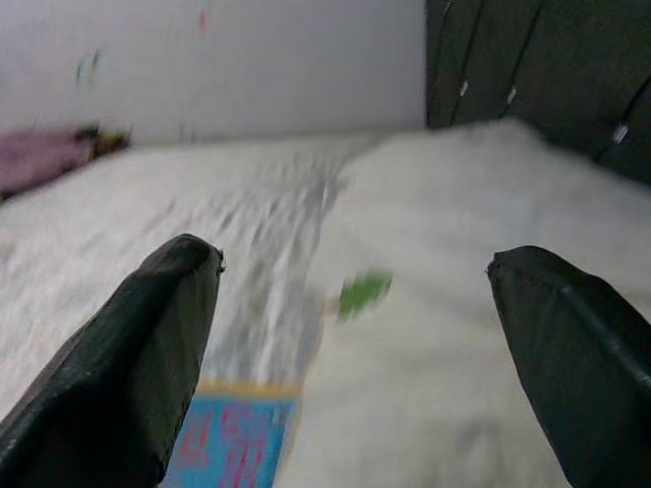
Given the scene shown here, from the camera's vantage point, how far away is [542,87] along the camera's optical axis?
1.893 feet

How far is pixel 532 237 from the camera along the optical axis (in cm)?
24.8

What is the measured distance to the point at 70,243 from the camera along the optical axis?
73.2cm

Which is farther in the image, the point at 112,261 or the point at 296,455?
the point at 112,261

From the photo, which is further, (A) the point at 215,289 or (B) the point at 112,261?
(B) the point at 112,261

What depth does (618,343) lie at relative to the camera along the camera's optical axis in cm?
6.3

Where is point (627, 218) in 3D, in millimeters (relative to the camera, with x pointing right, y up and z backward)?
(183, 13, -252)

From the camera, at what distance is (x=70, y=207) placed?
0.919m

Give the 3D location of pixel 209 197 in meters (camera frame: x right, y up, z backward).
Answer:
(-0.248, 0.090, -0.896)

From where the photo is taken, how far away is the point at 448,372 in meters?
0.204

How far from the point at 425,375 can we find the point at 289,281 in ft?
1.193

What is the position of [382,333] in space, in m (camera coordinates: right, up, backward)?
(0.033, -0.054, -0.238)

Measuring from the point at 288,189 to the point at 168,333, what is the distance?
0.844m

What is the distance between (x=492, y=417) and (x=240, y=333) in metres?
0.323

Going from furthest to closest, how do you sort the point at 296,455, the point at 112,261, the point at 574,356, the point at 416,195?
the point at 112,261 > the point at 416,195 > the point at 296,455 > the point at 574,356

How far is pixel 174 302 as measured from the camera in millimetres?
71

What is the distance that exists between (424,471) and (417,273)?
111 mm

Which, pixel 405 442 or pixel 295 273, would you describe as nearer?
pixel 405 442

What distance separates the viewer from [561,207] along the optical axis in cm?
26.8

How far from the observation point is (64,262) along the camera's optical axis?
0.662 metres

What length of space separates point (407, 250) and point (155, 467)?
0.748 feet

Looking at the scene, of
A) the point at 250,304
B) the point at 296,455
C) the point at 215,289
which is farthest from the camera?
the point at 250,304

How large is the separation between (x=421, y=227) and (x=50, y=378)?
10.24 inches
